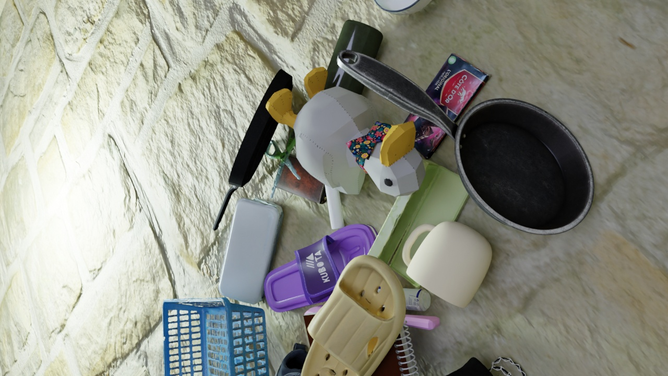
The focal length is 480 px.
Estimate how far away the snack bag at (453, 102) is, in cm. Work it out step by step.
Edges: (476, 67), (416, 149)
Real size ≈ 15.7 cm
Size in the image = sqrt((476 - 416)^2 + (149 - 67)^2) = 102 px
Depth = focal length * real size / size in the image = 480 * 15.7 / 102 = 73.9 cm
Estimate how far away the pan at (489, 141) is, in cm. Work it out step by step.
Edges: (352, 51), (538, 234)
Real size ≈ 32.1 cm
Size in the image = sqrt((538 - 352)^2 + (234 - 51)^2) = 261 px
Depth = focal length * real size / size in the image = 480 * 32.1 / 261 = 59.0 cm
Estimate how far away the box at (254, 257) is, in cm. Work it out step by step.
Edges: (262, 199), (237, 300)
Real size ≈ 20.3 cm
Size in the image = sqrt((262 - 237)^2 + (300 - 199)^2) = 104 px
Depth = focal length * real size / size in the image = 480 * 20.3 / 104 = 93.7 cm
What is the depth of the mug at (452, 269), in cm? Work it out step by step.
Edges: (407, 238), (483, 281)
Real size ≈ 12.2 cm
Size in the image = sqrt((483 - 407)^2 + (281 - 238)^2) = 87 px
Depth = focal length * real size / size in the image = 480 * 12.2 / 87 = 67.3 cm
